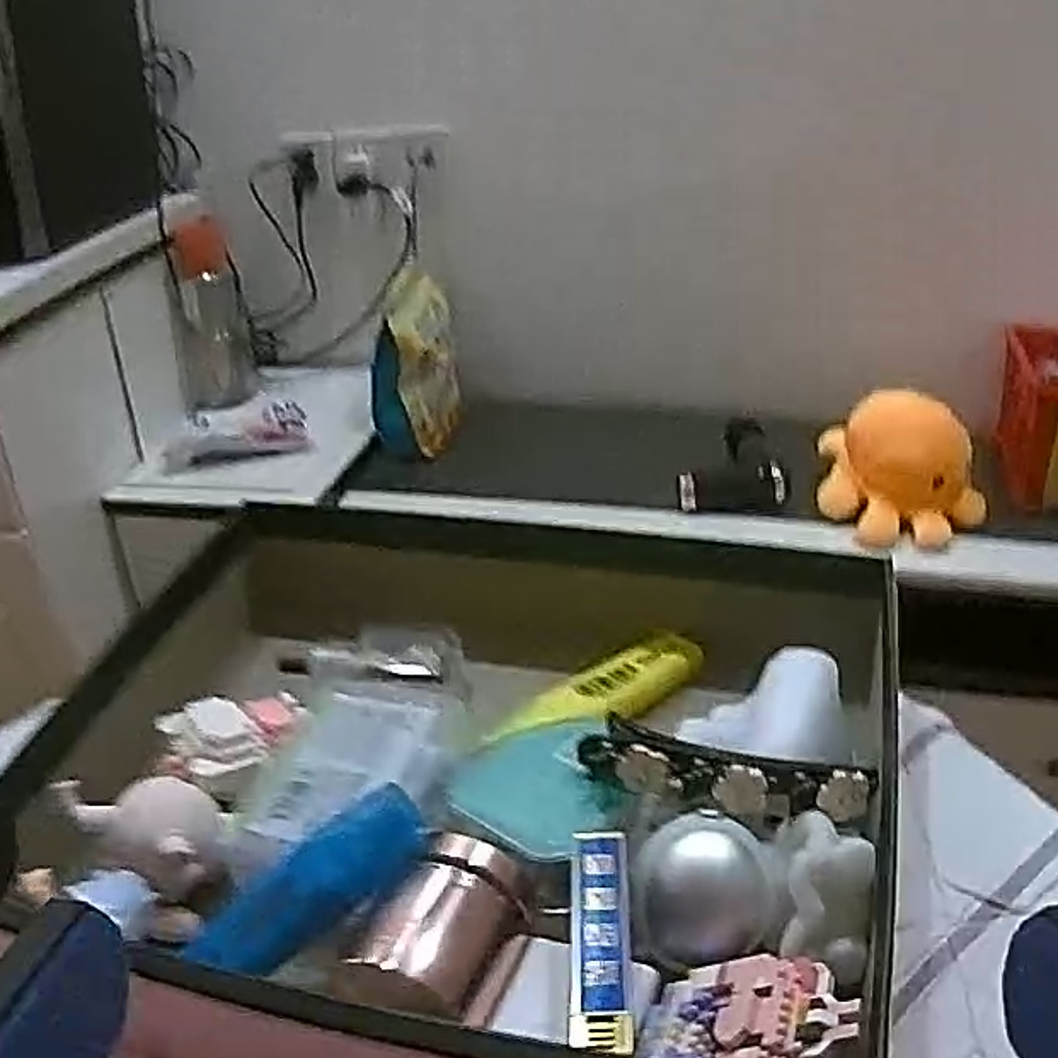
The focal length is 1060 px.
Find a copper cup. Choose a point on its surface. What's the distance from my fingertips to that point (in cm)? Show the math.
Where the fingertips would meet: at (567, 908), depth ≈ 12.9 cm
Copper cup: at (423, 951), depth ≈ 26.3 cm
Forward = object depth - fingertip depth = 26.3 - 12.9 = 13.4 cm
Right of the fingertips ≈ -3.6 cm
Down from the fingertips ≈ 5.0 cm
Distance = √(forward² + right² + down²) = √(13.4² + (-3.6)² + 5.0²) = 14.7 cm
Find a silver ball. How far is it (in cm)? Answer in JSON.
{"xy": [697, 881], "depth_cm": 28.3}
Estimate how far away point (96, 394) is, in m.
1.179
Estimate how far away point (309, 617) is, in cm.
45.4
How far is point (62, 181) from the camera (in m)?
1.105
